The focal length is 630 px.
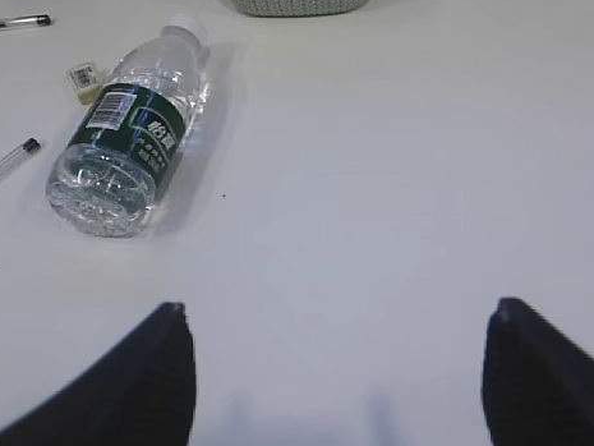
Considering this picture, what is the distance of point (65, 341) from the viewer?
0.375 m

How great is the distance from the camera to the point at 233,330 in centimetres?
36.5

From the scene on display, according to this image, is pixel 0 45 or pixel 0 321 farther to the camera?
pixel 0 45

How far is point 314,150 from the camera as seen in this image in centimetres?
43.5

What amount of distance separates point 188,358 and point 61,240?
325 millimetres

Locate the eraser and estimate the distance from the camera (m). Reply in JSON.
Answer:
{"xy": [84, 78], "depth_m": 0.488}

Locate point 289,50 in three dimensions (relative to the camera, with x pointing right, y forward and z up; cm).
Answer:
(-0.6, 50.1, 13.9)

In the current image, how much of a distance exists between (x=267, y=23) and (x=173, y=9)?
88mm

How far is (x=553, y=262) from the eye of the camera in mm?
363

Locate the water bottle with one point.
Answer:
(132, 134)

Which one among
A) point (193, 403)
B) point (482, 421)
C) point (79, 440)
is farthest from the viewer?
point (482, 421)

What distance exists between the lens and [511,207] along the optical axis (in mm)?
388

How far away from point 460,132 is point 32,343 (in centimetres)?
30.0

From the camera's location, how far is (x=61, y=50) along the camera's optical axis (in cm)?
53.0

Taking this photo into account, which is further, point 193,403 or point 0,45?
point 0,45

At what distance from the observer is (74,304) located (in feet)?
1.272

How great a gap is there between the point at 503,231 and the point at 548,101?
0.121m

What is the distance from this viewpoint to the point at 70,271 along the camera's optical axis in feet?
1.317

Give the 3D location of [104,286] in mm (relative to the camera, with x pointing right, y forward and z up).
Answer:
(-116, 392, -38)
